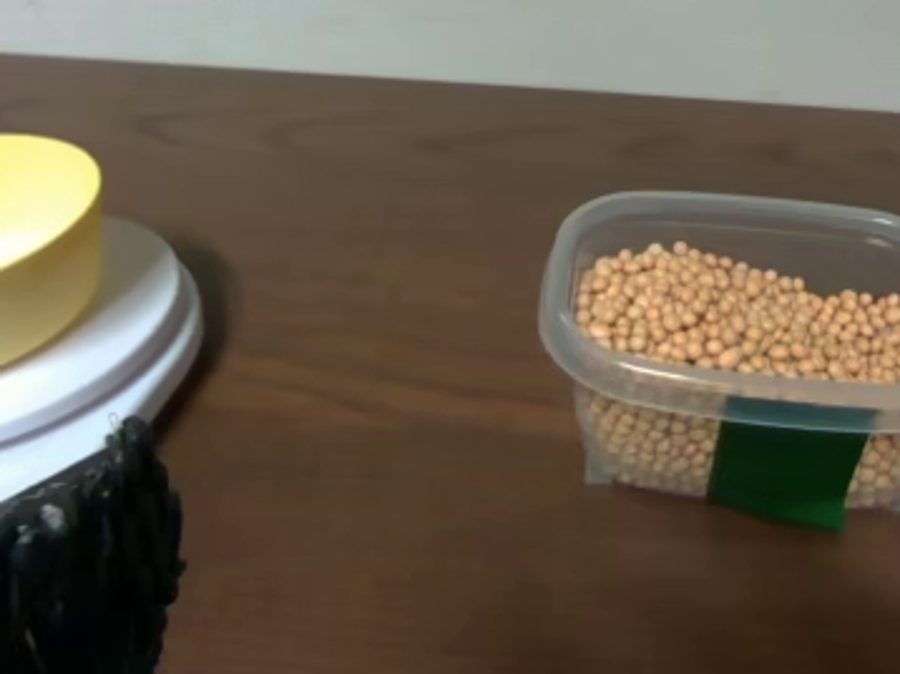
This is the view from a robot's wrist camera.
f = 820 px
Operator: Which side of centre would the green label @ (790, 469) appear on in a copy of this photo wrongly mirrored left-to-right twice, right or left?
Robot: right
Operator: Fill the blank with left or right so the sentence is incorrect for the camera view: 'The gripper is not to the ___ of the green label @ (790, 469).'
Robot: left
